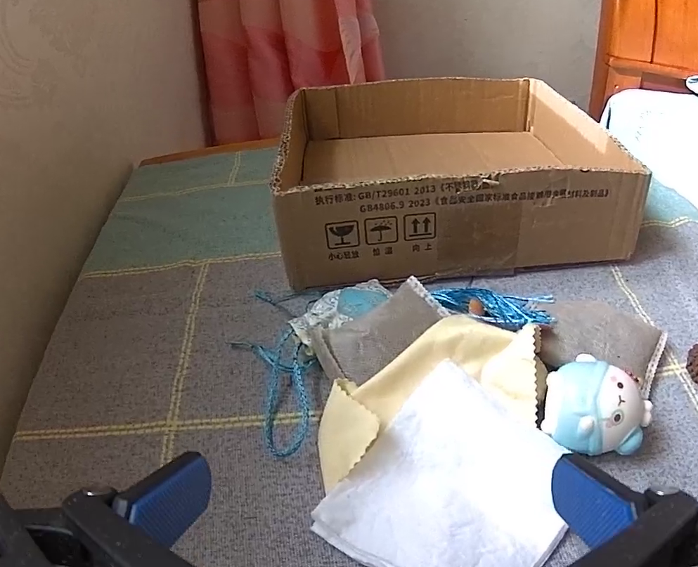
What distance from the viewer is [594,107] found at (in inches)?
47.88

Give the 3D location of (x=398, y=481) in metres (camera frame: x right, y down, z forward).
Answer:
(0.022, 0.088, 0.221)

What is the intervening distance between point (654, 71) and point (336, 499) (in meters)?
1.302

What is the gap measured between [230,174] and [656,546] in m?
0.492

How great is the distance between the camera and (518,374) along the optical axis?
24.6 centimetres

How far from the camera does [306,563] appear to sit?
0.660 ft

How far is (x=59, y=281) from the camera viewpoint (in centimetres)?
38.4

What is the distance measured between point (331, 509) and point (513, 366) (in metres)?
0.113

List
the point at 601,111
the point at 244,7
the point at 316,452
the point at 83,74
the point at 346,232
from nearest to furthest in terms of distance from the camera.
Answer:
the point at 316,452, the point at 346,232, the point at 83,74, the point at 244,7, the point at 601,111

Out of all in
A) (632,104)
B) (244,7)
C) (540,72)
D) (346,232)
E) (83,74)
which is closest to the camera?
(346,232)

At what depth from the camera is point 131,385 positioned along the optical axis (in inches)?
11.54

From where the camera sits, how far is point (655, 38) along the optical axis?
1026 mm

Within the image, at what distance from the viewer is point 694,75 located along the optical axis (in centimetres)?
106.1

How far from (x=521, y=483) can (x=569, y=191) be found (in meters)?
0.190

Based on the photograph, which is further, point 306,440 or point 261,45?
point 261,45

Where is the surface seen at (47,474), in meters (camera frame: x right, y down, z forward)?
(-0.170, 0.101, 0.243)

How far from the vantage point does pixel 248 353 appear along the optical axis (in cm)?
30.8

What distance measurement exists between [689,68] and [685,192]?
1.614 feet

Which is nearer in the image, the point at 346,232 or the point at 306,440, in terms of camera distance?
the point at 306,440

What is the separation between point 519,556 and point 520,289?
192 mm

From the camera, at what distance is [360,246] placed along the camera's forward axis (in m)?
0.327

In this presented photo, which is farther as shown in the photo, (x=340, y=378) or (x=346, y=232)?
(x=346, y=232)

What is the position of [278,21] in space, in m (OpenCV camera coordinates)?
(-0.127, -0.455, 0.822)
